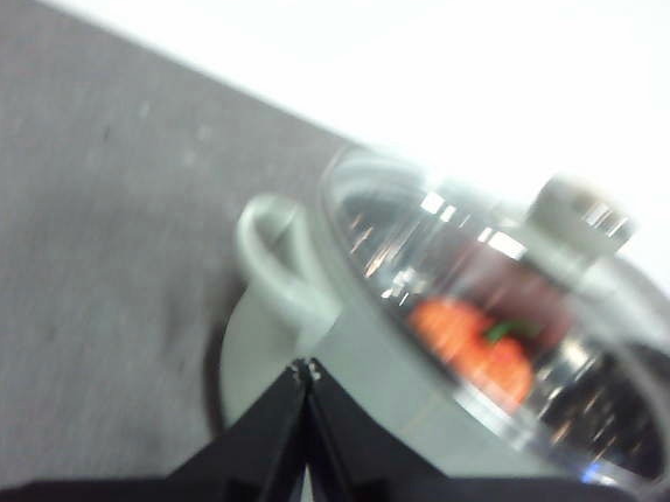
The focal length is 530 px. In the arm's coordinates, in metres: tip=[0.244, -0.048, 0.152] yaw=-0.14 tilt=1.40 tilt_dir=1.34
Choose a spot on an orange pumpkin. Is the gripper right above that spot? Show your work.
Orange pumpkin: at (472, 344)
Spot straight below the gripper: below the picture
Gap right in the picture ≈ 0.127 m
Gap up in the picture ≈ 0.131 m
Picture right, in the arm's axes = (cos(yaw), sin(yaw)) = (cos(-0.14), sin(-0.14)) = (0.990, -0.140)
Picture up, in the arm's axes = (-sin(yaw), cos(yaw)) = (0.140, 0.990)
Move = gap right * picture right + gap up * picture up = 0.127 * (0.990, -0.140) + 0.131 * (0.140, 0.990) = (0.144, 0.112) m
Goal = tip + move = (0.244, -0.048) + (0.144, 0.112) = (0.388, 0.064) m
Distance to move = sqrt(0.144^2 + 0.112^2) = 0.182 m
Lined up (within 0.02 m)? 0.182 >= 0.02, so no
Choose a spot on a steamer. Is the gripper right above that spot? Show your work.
Steamer: at (308, 340)
Spot straight below the gripper: below the picture
Gap right in the picture ≈ 0.023 m
Gap up in the picture ≈ 0.074 m
Picture right, in the arm's axes = (cos(yaw), sin(yaw)) = (cos(-0.14), sin(-0.14)) = (0.990, -0.140)
Picture up, in the arm's axes = (-sin(yaw), cos(yaw)) = (0.140, 0.990)
Move = gap right * picture right + gap up * picture up = 0.023 * (0.990, -0.140) + 0.074 * (0.140, 0.990) = (0.033, 0.070) m
Goal = tip + move = (0.244, -0.048) + (0.033, 0.070) = (0.277, 0.022) m
Distance to move = sqrt(0.033^2 + 0.070^2) = 0.077 m
Lined up (within 0.02 m)? 0.077 >= 0.02, so no
